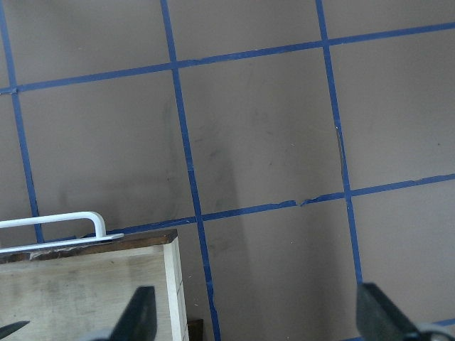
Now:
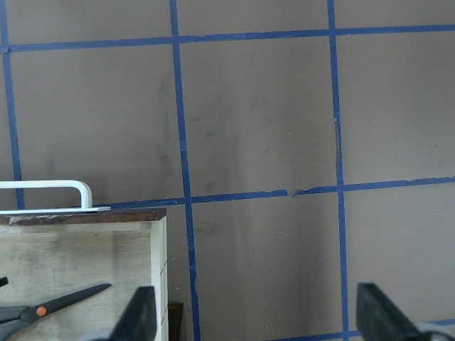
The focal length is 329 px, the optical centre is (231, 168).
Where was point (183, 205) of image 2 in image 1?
[195, 224]
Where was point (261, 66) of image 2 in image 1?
[259, 82]
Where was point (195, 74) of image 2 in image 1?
[195, 96]
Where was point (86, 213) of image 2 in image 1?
[101, 242]
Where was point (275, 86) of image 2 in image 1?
[274, 100]
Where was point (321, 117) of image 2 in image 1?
[322, 126]
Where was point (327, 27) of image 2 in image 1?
[320, 38]
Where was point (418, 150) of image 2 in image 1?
[422, 149]
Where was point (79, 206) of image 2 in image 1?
[94, 235]
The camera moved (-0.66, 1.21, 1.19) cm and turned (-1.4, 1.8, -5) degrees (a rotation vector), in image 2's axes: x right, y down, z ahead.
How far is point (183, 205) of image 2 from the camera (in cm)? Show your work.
In image 1: (195, 224)
Lens distortion: small
Corrected for the turn = (195, 224) rotated by (1.4, -1.8, 5) degrees = (180, 212)
Shift in y = 212 − 205 = 7 px, too small to triangulate
Depth ≈ 50.5 cm
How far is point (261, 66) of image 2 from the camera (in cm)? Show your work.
In image 1: (259, 82)
Lens distortion: small
Corrected for the turn = (259, 82) rotated by (1.4, -1.8, 5) degrees = (257, 76)
Shift in y = 76 − 66 = 10 px
Pixels from centre = 76 − 168 = -92 px
Depth = (focal length × move down − pixels from centre × move ahead) ÷ shift = (329 × 1.21 − (-92) × 1.19) ÷ 10 = (398.09 − (-109.48)) ÷ 10 = 507.57 ÷ 10 = 50.8 cm
